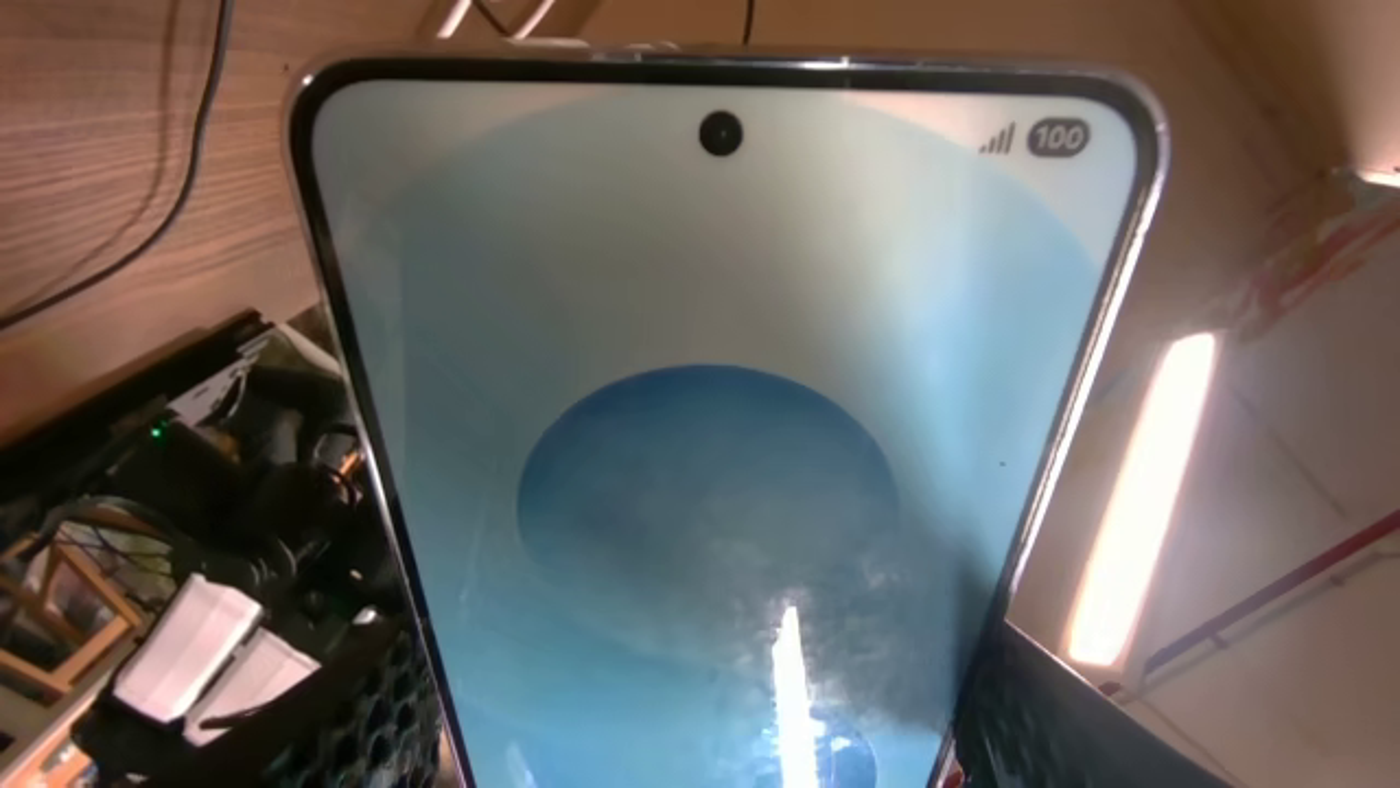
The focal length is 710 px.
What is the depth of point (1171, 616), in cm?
208.2
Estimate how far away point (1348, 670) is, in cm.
175.4
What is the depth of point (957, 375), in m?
0.067
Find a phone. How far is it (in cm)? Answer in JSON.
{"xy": [727, 283], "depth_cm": 6.4}
